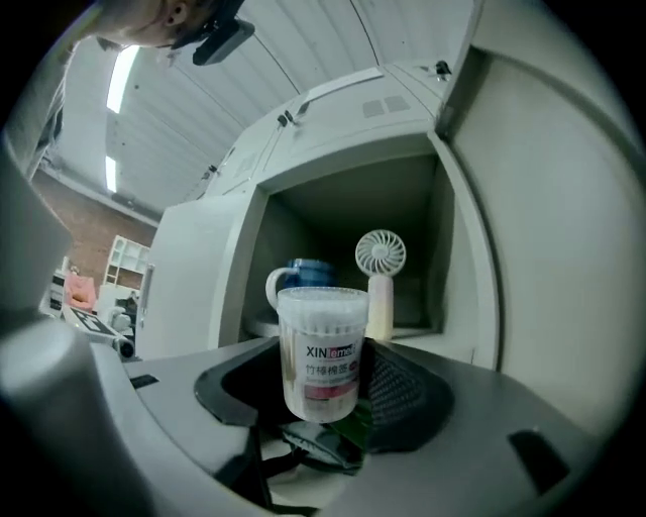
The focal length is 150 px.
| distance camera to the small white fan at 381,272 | 173 mm. |
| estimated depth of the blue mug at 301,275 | 196 mm. |
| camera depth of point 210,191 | 361 mm. |
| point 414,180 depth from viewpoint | 205 mm. |
